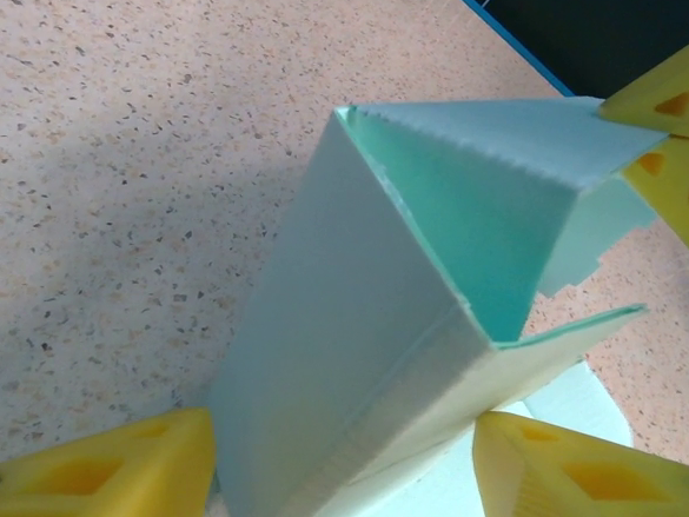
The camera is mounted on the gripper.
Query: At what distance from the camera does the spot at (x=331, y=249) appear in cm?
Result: 7.9 centimetres
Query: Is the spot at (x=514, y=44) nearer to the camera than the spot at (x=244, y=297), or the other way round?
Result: the spot at (x=244, y=297)
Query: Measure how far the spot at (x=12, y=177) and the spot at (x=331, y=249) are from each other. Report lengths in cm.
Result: 14.0 centimetres
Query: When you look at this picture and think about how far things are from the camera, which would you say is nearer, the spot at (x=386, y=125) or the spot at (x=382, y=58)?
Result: the spot at (x=386, y=125)
